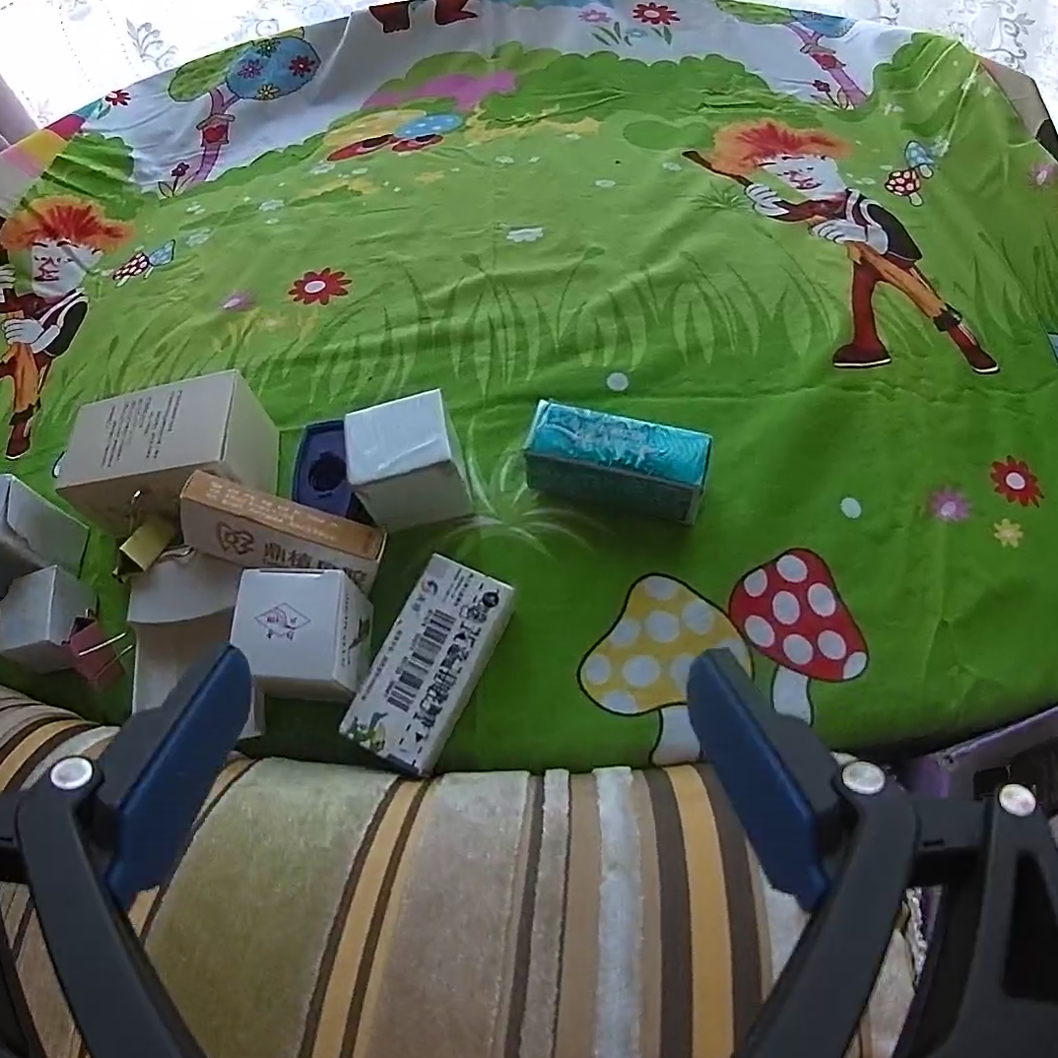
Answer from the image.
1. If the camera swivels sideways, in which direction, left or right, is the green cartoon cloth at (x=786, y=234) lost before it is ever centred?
Left
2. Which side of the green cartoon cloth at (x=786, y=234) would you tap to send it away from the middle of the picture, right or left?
Left
